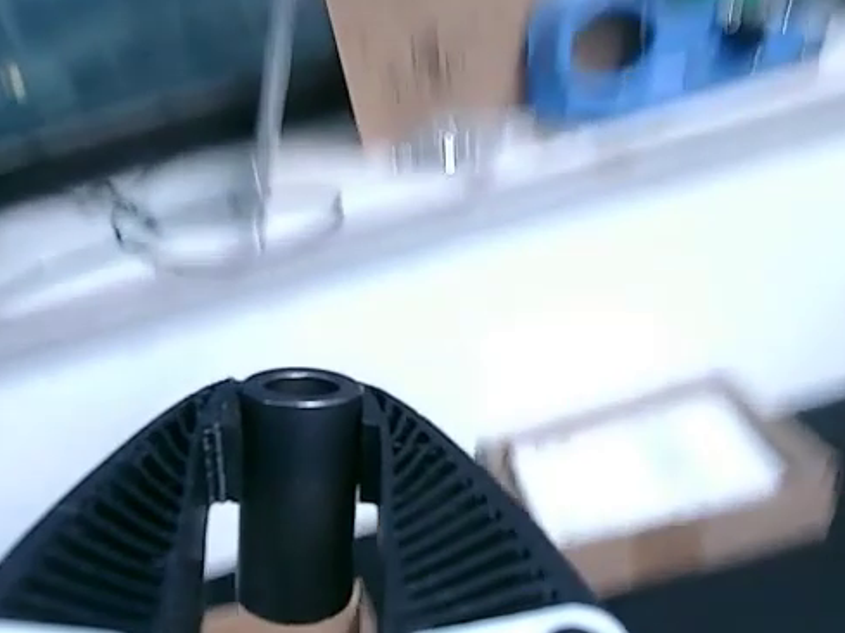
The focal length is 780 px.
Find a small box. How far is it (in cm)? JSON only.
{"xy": [650, 474], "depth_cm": 53.2}
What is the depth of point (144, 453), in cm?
11.0
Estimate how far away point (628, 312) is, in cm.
59.7
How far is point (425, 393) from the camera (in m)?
0.60
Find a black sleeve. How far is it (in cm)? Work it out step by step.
Location: (296, 500)
Edge pixels: (300, 369), (300, 623)
Size in the image = 623 − 369 = 254 px
True size ≈ 4.1 cm
Depth = focal length × true size / size in the image = 780 × 4.1 / 254 = 12.6 cm
